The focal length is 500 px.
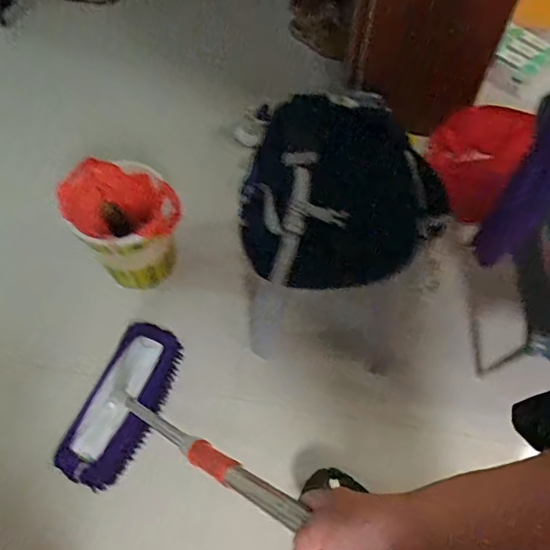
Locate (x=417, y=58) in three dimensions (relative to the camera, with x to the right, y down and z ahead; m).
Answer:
(0.374, -0.570, 1.327)

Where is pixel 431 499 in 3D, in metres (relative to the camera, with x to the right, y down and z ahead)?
(0.104, 0.149, 0.335)

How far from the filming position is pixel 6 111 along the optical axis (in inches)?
87.47

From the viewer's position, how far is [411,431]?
1.21 metres

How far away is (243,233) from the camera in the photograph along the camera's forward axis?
2.938 feet

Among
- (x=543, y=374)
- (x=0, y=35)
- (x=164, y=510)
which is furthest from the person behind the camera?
(x=0, y=35)

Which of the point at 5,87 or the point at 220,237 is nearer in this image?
the point at 220,237

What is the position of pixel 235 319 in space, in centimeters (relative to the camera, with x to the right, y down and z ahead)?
(-10.7, 12.0, 136.9)

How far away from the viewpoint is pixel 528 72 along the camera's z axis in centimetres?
175.3

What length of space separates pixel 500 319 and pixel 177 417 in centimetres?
86.5

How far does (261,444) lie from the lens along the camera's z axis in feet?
3.98

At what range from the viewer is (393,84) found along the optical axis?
1478 millimetres

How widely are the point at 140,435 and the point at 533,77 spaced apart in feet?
5.62

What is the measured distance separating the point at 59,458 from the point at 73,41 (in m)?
1.81

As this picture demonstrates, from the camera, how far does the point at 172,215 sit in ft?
3.87

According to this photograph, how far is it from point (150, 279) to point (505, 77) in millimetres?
1416

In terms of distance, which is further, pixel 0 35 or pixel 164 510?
pixel 0 35

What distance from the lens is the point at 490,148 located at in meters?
1.42

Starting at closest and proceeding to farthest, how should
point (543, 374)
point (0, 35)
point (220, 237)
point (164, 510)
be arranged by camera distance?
point (164, 510) → point (543, 374) → point (220, 237) → point (0, 35)

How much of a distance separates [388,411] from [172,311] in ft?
2.01

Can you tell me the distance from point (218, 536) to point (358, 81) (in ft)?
4.68

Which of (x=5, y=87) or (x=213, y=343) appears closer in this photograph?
(x=213, y=343)

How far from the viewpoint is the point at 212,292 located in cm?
140.6
